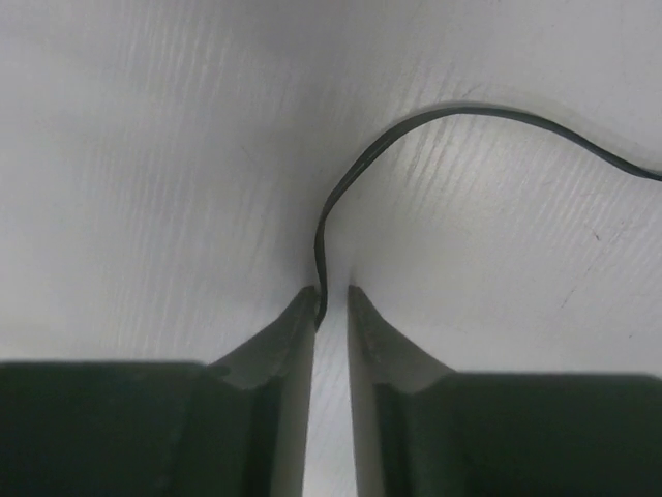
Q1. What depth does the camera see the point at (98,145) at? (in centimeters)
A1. ~13 cm

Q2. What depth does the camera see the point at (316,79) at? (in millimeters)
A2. ~122 mm

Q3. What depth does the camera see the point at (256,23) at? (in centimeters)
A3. ~12 cm

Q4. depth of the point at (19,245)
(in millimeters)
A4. ~139 mm

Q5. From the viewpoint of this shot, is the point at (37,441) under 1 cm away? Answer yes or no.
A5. no

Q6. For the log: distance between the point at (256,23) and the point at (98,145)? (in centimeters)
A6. ~6 cm

